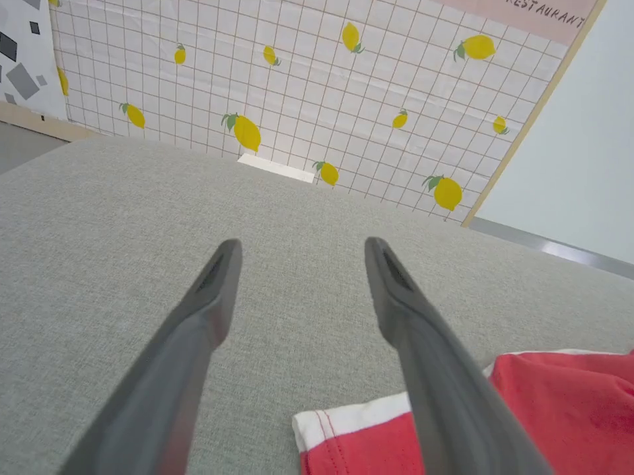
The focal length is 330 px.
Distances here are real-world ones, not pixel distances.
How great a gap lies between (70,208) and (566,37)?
964mm

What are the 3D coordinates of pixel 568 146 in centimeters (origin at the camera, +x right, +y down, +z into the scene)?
(75.0, -27.2, 99.2)

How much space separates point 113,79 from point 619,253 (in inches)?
68.69

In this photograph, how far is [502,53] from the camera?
0.726 meters

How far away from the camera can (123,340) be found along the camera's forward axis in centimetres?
18.8

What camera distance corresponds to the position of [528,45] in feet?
2.340

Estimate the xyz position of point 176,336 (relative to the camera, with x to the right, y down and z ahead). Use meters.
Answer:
(-0.031, 0.022, 0.069)

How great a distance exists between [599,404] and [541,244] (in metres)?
1.162

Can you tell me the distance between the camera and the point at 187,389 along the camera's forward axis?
0.064 metres

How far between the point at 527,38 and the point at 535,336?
28.24 inches

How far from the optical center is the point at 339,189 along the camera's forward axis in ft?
3.107

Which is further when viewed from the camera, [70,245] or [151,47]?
[151,47]

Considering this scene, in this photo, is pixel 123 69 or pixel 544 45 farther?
pixel 123 69

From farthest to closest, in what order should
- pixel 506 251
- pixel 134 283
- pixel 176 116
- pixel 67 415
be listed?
1. pixel 176 116
2. pixel 506 251
3. pixel 134 283
4. pixel 67 415

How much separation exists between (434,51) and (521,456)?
0.857 m

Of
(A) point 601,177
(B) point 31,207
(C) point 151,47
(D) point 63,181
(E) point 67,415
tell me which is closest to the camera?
(E) point 67,415

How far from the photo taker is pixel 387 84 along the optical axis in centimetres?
78.5

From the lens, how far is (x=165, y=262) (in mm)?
244

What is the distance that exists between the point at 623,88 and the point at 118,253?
1.254m

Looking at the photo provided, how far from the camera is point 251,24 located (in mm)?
732

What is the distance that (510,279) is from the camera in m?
0.356

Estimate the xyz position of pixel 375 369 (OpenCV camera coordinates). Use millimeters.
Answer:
(38, 88, 221)

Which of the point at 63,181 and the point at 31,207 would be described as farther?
the point at 63,181
